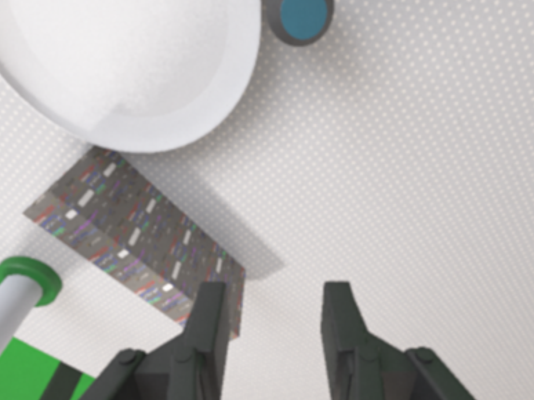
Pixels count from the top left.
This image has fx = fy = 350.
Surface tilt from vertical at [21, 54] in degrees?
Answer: 69
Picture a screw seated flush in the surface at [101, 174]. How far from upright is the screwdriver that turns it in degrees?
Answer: 90
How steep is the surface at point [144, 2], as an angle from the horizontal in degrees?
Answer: 0
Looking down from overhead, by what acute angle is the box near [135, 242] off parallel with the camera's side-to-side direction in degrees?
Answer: 52
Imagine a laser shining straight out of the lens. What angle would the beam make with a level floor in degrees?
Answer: 58
